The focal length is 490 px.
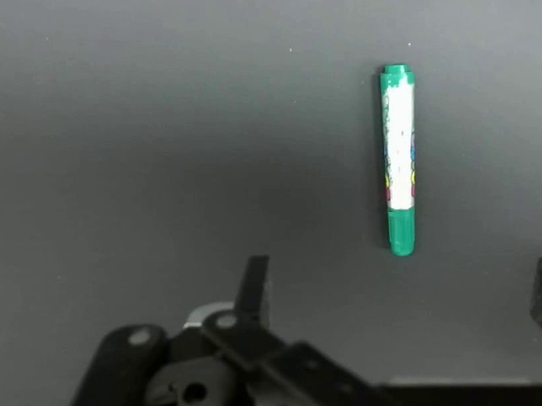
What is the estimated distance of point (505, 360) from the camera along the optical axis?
13.51 inches

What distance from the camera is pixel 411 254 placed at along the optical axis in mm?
325

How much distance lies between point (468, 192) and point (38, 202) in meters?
0.282

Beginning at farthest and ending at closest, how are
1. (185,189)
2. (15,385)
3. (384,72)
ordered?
(15,385)
(185,189)
(384,72)

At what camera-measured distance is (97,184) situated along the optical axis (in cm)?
32.8

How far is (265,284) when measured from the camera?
0.452 feet

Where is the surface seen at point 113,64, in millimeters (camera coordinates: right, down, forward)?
(-94, -83, 305)

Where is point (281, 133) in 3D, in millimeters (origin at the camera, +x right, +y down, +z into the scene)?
(7, -44, 309)

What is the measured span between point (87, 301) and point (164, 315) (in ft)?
0.177

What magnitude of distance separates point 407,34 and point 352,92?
0.153 ft

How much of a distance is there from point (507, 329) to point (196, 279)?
0.224m

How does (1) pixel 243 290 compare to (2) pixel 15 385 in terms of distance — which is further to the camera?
(2) pixel 15 385

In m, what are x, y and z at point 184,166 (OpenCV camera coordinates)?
(-0.055, -0.023, 0.320)

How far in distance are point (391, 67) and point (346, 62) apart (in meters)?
0.030

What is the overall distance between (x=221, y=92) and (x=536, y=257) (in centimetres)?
23.7

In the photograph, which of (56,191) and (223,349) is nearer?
(223,349)

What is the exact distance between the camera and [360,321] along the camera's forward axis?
0.342 meters

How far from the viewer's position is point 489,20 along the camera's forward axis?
281 millimetres

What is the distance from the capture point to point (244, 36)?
11.60 inches

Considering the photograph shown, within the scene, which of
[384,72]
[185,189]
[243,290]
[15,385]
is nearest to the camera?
[243,290]

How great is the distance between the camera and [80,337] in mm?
362

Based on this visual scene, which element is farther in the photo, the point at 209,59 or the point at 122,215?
the point at 122,215

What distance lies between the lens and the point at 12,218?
1.112 ft
